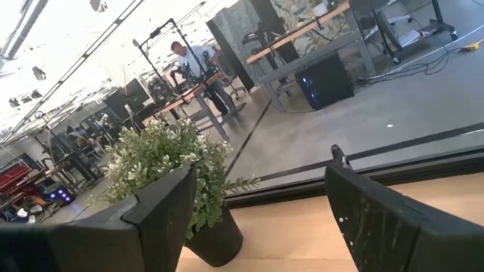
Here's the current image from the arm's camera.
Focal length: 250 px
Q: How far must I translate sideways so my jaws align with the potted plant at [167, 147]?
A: Left 10.0 cm.
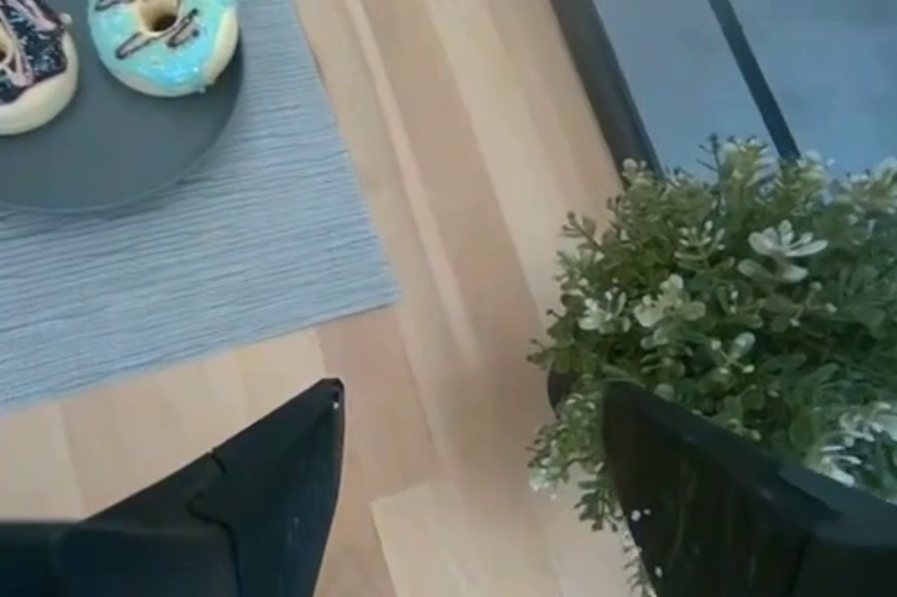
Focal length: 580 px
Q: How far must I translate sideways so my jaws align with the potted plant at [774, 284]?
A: Right 11.1 cm.
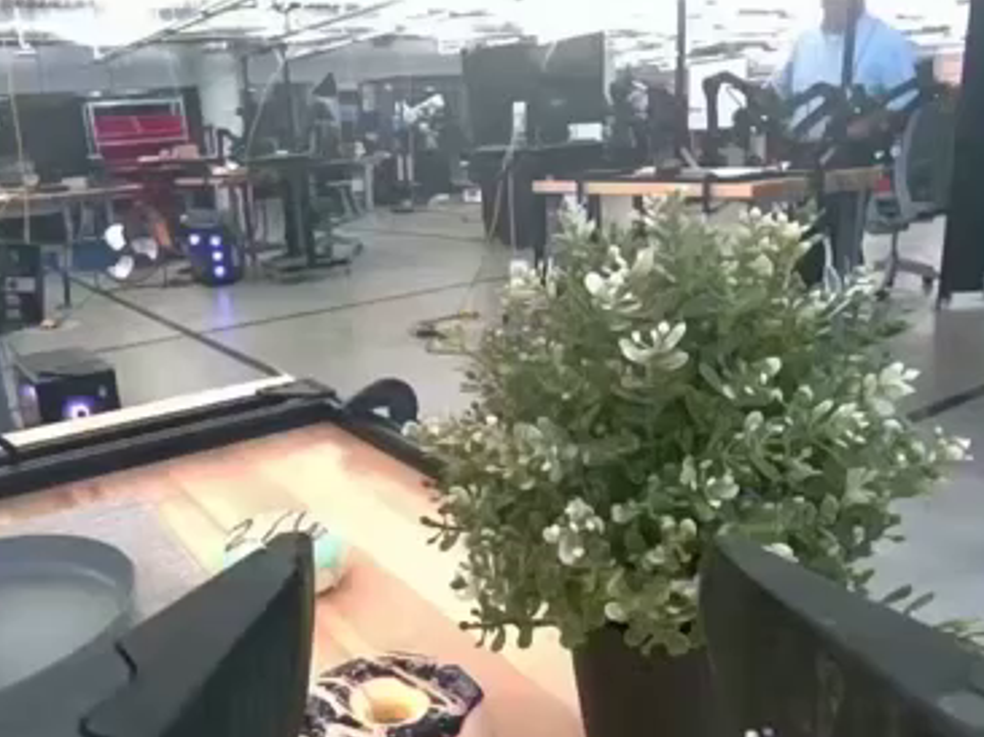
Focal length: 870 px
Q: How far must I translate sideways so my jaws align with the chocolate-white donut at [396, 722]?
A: Left 1.9 cm.
